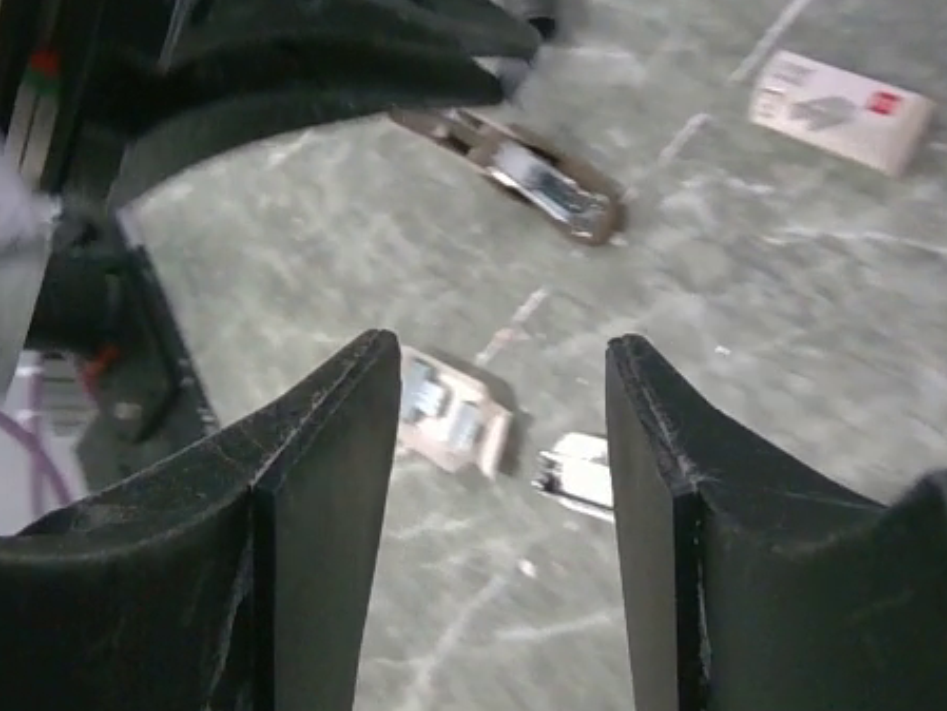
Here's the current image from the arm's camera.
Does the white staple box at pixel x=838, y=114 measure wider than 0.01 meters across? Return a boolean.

true

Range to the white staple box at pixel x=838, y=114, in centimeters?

31.3 centimeters

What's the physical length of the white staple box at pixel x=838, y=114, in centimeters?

5.9 centimeters

